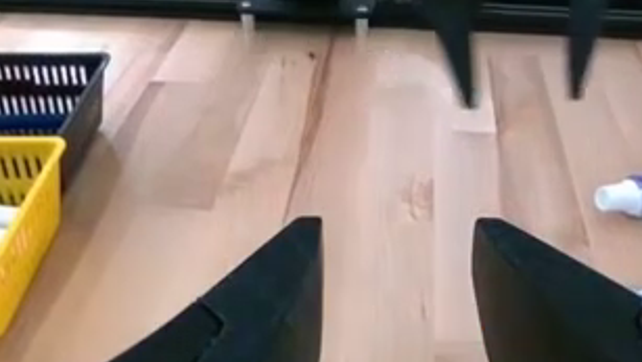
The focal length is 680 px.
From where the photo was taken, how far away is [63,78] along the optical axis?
49.3 centimetres

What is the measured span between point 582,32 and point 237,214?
235 millimetres

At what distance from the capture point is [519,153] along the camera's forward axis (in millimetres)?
473

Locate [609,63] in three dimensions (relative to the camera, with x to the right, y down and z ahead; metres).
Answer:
(0.250, -0.102, 0.573)

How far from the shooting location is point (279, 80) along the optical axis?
1.827ft

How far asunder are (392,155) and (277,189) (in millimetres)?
85

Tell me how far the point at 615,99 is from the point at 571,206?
14.9 centimetres

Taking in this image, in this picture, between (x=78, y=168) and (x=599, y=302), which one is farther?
(x=78, y=168)

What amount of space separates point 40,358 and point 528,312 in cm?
31.9

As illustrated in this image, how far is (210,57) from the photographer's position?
59.2 centimetres

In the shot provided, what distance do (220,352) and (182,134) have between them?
1.459 ft

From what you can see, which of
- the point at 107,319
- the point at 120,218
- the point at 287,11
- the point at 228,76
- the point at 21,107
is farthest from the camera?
the point at 287,11

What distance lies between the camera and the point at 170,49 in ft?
1.979

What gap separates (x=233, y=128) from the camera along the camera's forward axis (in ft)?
1.647

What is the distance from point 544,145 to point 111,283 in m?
0.305

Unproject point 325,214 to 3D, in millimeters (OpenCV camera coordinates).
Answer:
(3, 20, 426)

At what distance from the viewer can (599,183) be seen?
1.464ft

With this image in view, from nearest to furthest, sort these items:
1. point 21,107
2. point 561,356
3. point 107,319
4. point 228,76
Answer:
point 561,356 < point 107,319 < point 21,107 < point 228,76

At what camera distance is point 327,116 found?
20.30 inches

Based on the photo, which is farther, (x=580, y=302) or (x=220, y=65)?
(x=220, y=65)

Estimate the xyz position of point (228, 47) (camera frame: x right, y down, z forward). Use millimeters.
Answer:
(-83, -121, 605)

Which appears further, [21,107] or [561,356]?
[21,107]

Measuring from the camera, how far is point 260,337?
6.9 centimetres
